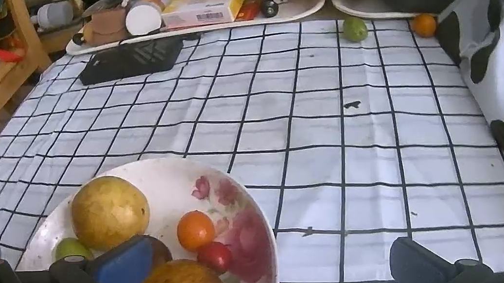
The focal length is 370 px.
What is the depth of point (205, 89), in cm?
38.8
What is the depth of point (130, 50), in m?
0.47
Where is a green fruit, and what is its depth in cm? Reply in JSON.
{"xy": [70, 246], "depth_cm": 23.1}
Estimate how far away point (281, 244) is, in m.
0.24
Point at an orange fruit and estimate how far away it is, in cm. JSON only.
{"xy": [194, 228], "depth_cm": 23.4}
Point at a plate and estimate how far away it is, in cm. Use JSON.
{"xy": [178, 187], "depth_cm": 27.4}
